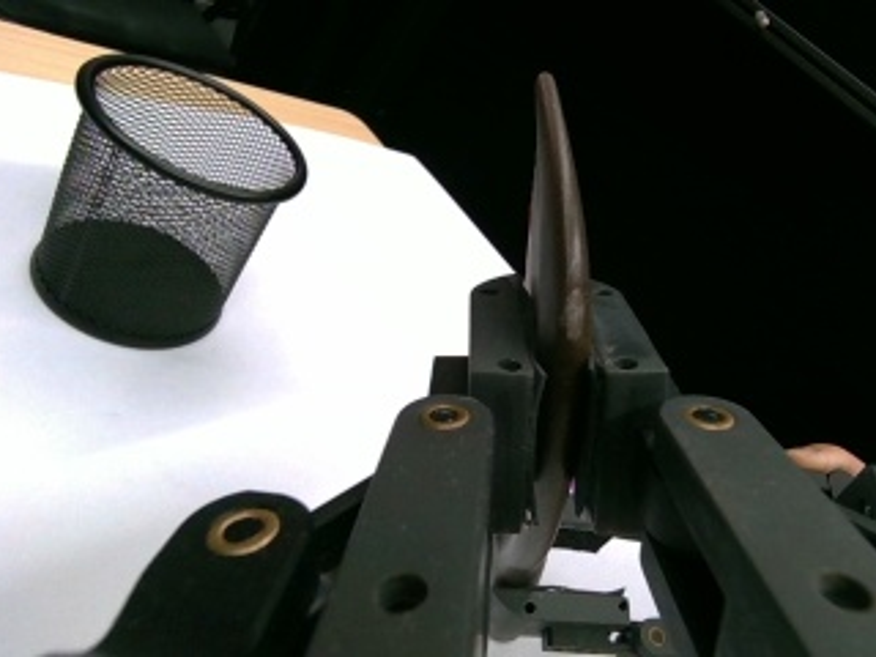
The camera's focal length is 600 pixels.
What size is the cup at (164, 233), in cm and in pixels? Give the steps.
True size ≈ 12.6 cm
Opposite edges: (136, 345), (204, 77)
Size in pixels = √((204 - 136)² + (345 - 77)²) = 276 px
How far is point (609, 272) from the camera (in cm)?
125.6
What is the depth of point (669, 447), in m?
0.071
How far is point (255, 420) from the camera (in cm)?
28.7
